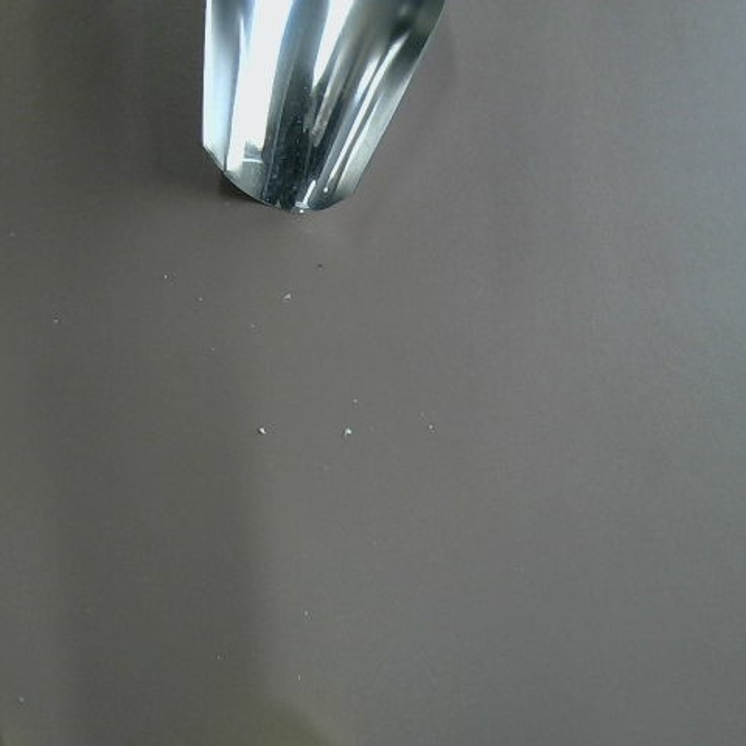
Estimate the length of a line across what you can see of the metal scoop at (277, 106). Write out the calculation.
True span ≈ 8.5 cm
Edges: (202, 106), (398, 106)
Span in pixels = 398 - 202 = 196 px
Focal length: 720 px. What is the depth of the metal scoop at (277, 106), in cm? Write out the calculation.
Depth = focal length × true span / span in pixels = 720 × 8.5 / 196 = 31.2 cm
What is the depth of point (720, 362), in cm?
33.1
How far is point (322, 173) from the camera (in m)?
0.317
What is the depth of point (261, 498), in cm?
33.5
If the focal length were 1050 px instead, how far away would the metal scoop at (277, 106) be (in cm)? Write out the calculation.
Depth = focal length × true span / span in pixels = 1050 × 8.5 / 196 = 45.5 cm
